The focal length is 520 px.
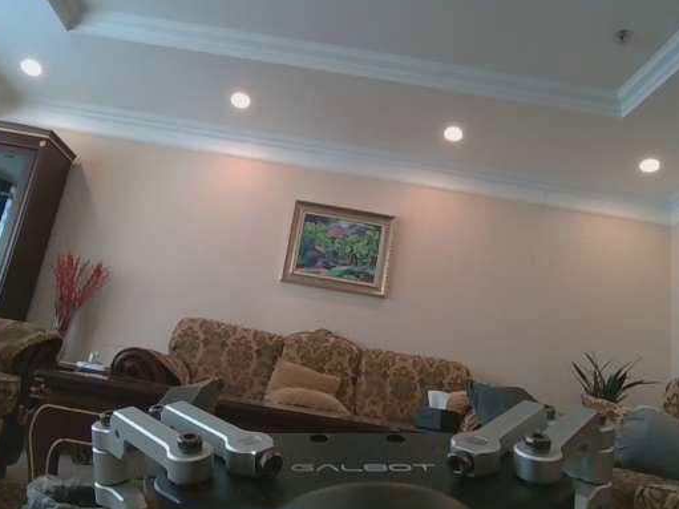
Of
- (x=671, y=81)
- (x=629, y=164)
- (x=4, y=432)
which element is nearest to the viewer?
(x=4, y=432)

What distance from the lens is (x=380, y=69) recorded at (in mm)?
3214

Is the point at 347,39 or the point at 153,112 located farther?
the point at 153,112

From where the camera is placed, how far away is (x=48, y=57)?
3.50 meters

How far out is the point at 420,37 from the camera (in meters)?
3.00

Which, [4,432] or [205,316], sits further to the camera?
[205,316]

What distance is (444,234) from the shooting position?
4.04 meters

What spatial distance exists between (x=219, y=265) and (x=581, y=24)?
271.7 centimetres

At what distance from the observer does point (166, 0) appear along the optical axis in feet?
9.80

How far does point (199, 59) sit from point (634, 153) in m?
2.98

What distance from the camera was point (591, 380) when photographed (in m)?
3.77

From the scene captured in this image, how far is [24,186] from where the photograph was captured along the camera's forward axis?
3.48 metres

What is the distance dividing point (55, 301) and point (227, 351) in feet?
4.26

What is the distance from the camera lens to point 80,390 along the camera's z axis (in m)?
1.55

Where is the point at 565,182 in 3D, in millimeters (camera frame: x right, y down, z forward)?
(1781, -566, 4179)

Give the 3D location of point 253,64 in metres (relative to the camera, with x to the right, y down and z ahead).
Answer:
(-0.541, -1.186, 3.251)

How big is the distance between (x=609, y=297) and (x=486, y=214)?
1.10 meters

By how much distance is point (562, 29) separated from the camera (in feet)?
9.15

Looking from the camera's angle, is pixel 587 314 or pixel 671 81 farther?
pixel 587 314

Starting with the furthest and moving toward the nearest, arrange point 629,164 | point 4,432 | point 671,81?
point 629,164 → point 671,81 → point 4,432

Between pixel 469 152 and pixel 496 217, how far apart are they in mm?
561

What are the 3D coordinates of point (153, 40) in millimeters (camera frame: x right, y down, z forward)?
(-1142, -1313, 3166)

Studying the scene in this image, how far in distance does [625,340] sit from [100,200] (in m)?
4.08
